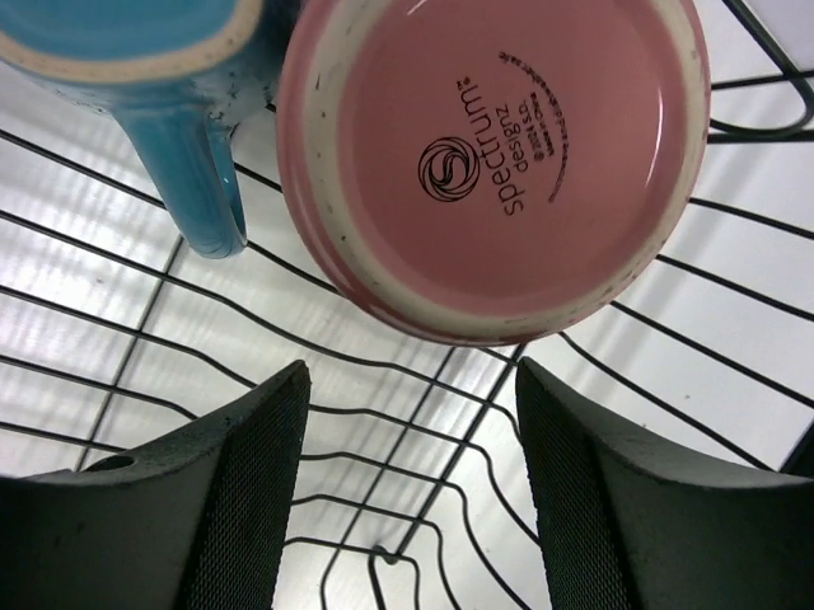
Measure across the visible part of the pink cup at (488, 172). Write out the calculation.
Physical size ≈ 7.9 cm
Opposite edges: (281, 172), (696, 172)
Apparent size = 696 - 281 = 415 px
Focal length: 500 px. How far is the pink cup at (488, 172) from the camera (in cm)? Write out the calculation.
Depth = focal length · physical size / apparent size = 500 · 7.9 / 415 = 9.5 cm
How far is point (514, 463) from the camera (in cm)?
31.4
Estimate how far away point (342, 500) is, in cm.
27.8
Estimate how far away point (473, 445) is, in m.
0.296
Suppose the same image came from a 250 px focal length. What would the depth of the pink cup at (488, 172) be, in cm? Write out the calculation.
Depth = focal length · physical size / apparent size = 250 · 7.9 / 415 = 4.8 cm
